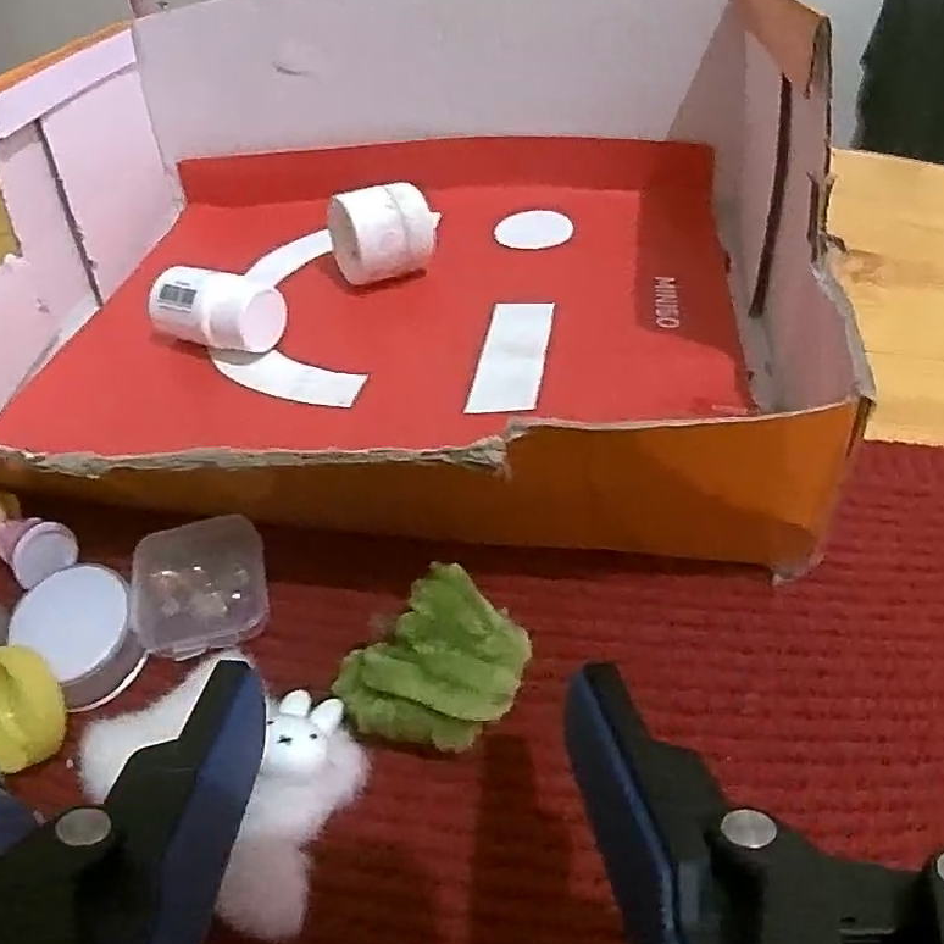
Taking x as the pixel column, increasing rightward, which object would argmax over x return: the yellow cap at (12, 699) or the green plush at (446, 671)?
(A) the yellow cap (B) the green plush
B
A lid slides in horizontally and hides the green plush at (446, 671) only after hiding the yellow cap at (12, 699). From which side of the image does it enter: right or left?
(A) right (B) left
B
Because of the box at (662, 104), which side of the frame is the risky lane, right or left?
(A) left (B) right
B
